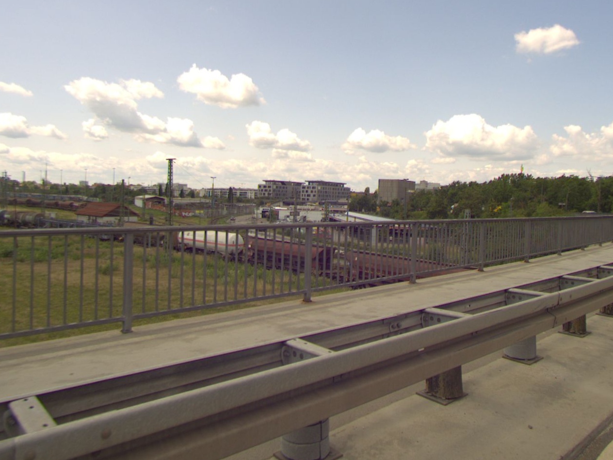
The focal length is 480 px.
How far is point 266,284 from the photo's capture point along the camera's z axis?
51.4 meters

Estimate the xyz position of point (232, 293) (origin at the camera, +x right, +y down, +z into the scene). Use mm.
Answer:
(-7343, 6032, 47798)

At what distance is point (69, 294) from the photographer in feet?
148

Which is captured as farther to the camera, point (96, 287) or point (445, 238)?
point (96, 287)

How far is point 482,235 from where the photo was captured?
939 centimetres

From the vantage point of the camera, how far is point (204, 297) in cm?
4581

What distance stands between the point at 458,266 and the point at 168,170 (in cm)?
6125

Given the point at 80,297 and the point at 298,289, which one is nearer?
the point at 80,297

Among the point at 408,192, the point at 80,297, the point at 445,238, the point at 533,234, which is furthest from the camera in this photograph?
the point at 408,192

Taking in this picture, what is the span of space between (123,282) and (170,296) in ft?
30.9

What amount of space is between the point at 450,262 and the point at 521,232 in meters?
3.16

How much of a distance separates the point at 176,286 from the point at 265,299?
10107mm

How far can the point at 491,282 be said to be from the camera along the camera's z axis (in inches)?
318

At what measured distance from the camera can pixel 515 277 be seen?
28.7 ft

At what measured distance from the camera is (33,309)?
3924cm

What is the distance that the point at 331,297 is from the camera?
47.5 metres

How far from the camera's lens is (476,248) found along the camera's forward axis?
9246 mm

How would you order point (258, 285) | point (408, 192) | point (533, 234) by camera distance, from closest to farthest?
point (533, 234) < point (258, 285) < point (408, 192)

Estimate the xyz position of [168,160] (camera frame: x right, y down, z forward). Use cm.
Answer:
(-1887, -911, 6537)

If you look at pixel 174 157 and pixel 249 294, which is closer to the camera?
pixel 249 294

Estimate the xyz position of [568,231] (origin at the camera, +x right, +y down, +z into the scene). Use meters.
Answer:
(7.13, 0.02, 13.16)

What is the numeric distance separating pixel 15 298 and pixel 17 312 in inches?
218

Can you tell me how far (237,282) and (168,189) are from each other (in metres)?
21.1
